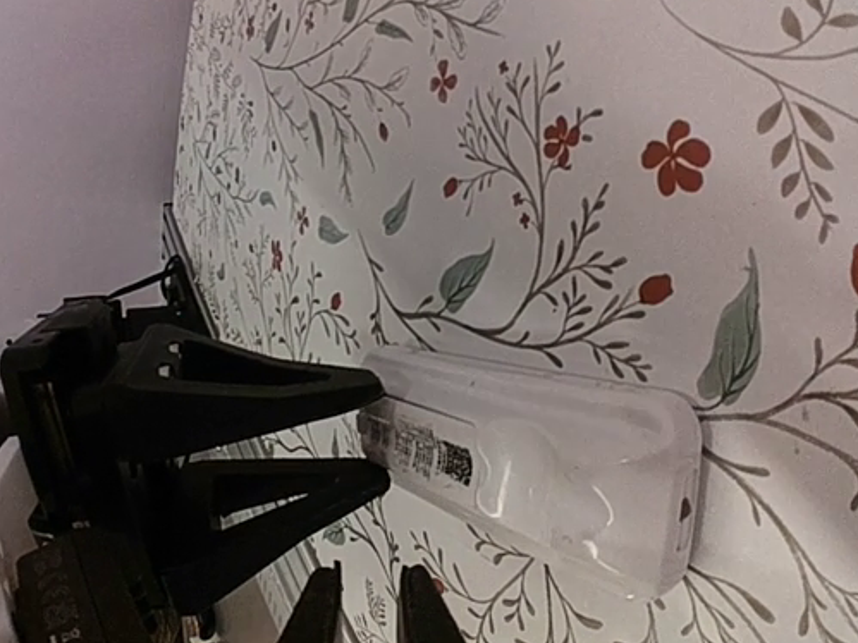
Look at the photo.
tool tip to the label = 2.9 inches
